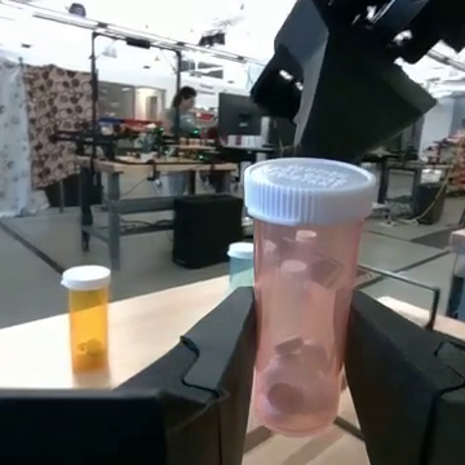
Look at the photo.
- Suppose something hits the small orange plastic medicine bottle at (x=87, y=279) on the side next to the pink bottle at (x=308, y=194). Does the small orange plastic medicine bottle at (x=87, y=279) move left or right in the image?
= left
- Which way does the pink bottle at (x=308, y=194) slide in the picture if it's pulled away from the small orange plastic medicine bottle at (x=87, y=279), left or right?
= right
